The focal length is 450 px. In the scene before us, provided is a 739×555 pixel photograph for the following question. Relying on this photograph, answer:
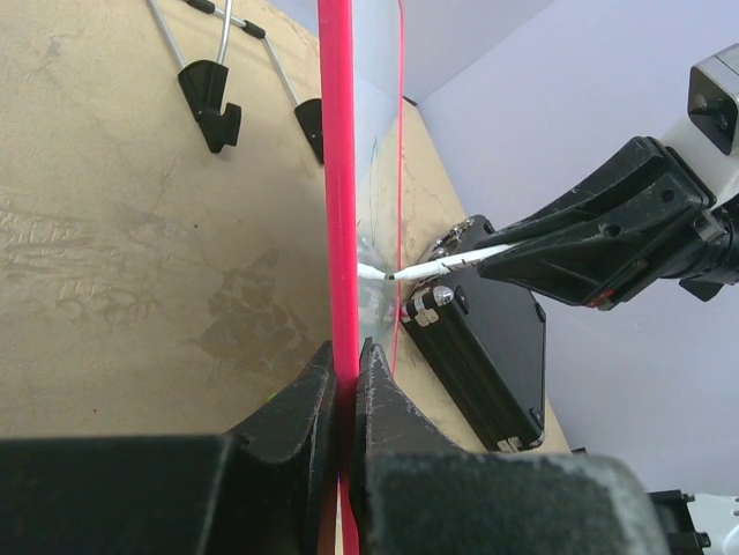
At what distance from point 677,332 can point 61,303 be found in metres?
0.785

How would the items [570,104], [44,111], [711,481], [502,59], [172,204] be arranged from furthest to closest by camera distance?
[502,59] > [570,104] > [711,481] > [172,204] > [44,111]

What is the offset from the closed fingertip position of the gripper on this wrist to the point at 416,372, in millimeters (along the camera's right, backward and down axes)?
(48, -304, 67)

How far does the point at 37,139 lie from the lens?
0.245m

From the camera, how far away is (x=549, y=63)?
80.6cm

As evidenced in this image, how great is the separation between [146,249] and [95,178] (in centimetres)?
5.0

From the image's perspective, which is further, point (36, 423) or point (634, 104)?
point (634, 104)

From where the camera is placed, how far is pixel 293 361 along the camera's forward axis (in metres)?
0.324

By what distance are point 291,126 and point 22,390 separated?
0.354 metres

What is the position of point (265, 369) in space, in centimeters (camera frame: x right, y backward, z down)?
(-7.5, -30.0, 5.9)

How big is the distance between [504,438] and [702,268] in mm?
268

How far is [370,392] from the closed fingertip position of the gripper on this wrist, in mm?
42

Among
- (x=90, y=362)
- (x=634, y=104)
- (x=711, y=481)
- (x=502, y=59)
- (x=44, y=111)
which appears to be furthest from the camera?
(x=502, y=59)

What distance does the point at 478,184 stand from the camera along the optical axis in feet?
2.870

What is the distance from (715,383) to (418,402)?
1.714 feet

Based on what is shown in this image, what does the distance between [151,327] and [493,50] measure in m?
0.849

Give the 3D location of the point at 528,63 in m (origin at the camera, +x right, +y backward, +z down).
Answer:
(0.280, -0.826, -0.403)

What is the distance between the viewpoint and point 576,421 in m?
0.770

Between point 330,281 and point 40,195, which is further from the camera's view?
point 40,195

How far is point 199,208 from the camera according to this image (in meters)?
0.316

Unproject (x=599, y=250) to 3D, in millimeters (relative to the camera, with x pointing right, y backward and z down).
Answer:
(138, -277, -19)

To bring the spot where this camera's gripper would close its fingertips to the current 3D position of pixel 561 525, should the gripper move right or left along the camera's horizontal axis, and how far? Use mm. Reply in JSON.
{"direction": "right", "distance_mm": 21}

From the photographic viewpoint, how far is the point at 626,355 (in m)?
0.731

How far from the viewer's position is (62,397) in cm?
20.1

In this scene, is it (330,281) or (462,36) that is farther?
(462,36)

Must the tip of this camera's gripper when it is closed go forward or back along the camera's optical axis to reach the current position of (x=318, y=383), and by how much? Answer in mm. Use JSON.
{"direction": "back", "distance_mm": 36}

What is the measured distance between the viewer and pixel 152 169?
29.9 centimetres
